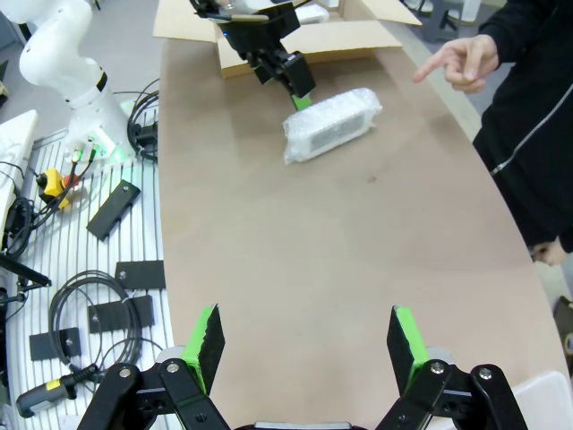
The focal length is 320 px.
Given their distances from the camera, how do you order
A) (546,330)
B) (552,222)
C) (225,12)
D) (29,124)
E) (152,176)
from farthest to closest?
(29,124) > (152,176) > (552,222) > (546,330) > (225,12)

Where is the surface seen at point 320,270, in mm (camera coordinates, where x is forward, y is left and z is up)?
(464, -49, -69)

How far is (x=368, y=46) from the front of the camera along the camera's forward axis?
1.707 ft

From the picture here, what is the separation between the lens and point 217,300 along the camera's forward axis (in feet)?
1.471

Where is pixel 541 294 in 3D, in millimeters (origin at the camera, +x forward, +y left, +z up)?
(425, -435, -123)

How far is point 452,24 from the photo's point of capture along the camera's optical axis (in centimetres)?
197.5

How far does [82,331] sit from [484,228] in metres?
0.795

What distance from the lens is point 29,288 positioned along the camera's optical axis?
53.0cm

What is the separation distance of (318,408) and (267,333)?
0.407 ft

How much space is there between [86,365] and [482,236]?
78.2 centimetres

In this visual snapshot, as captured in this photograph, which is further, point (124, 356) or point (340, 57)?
point (340, 57)

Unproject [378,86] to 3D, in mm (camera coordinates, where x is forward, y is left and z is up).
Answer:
(635, -195, 290)

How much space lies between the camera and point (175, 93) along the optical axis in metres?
0.646

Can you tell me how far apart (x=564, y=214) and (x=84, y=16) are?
3.395 ft

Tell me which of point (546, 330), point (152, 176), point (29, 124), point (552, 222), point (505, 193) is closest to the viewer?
point (546, 330)

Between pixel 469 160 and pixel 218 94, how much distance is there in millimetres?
520

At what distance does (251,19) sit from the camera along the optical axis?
0.302 metres

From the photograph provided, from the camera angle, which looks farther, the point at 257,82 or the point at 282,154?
the point at 257,82

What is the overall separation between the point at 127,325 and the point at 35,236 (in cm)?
39.4

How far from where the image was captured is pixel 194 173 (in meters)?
0.546

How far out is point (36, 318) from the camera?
566 mm

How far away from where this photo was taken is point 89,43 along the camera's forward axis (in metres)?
2.193
